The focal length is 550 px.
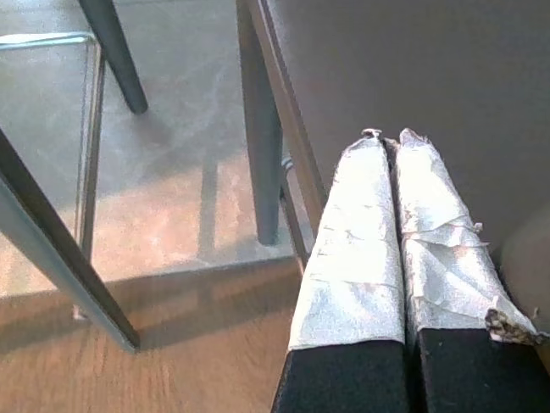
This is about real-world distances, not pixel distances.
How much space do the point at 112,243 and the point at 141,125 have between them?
0.24m

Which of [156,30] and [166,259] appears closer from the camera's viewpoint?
[166,259]

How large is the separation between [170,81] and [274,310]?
504 millimetres

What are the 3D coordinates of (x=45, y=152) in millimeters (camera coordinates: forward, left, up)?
(991, 392, 95)

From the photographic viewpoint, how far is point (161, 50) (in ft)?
3.66

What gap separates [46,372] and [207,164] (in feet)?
1.30

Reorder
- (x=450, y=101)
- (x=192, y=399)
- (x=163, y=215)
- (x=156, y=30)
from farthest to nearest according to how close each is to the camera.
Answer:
(x=156, y=30) → (x=163, y=215) → (x=192, y=399) → (x=450, y=101)

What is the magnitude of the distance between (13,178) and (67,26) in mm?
800

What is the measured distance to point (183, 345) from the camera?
2.656 ft

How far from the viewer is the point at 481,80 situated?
0.23 metres

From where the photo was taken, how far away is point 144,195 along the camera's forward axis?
940 millimetres

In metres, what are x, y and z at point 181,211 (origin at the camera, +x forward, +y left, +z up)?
(0.922, 0.149, -0.007)

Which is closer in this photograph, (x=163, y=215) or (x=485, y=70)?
(x=485, y=70)

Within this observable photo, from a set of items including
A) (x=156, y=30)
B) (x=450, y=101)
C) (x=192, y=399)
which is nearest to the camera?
(x=450, y=101)

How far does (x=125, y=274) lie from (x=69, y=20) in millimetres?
597

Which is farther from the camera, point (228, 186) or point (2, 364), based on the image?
point (228, 186)

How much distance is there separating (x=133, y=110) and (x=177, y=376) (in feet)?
1.57

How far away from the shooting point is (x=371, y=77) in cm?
23.0

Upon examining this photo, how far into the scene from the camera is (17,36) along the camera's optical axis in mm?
1132

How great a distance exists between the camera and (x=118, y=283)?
0.86 meters

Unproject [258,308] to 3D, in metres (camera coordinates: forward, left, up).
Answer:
(0.832, 0.021, -0.151)

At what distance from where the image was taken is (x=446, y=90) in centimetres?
22.5

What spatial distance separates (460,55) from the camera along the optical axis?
23.0cm
